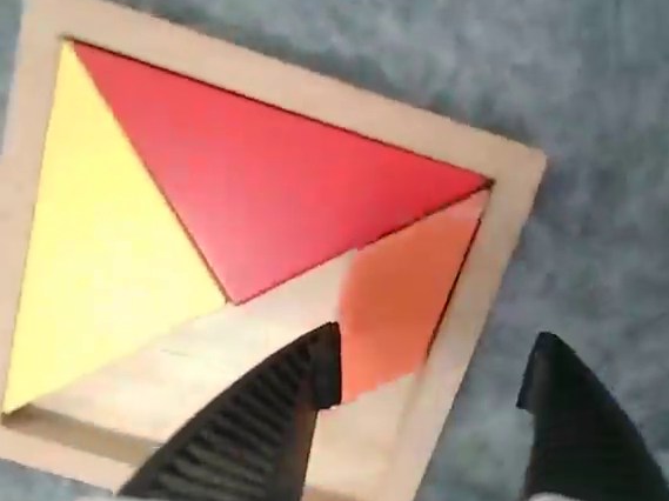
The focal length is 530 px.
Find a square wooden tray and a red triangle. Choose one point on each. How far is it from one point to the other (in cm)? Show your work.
Square wooden tray: pixel (493, 282), depth ≈ 13.1 cm
Red triangle: pixel (259, 187), depth ≈ 12.4 cm
Offset in the image plane ≈ 6.0 cm
Depth offset = 13.1 − 12.4 = 0.7 cm
Distance = √(offset in the image plane² + depth offset²) = √(6.0² + 0.7²) = 6.0 cm
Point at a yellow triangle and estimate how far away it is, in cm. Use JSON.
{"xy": [94, 269], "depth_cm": 13.0}
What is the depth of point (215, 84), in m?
0.119
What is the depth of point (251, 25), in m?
0.125
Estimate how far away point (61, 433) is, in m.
0.145
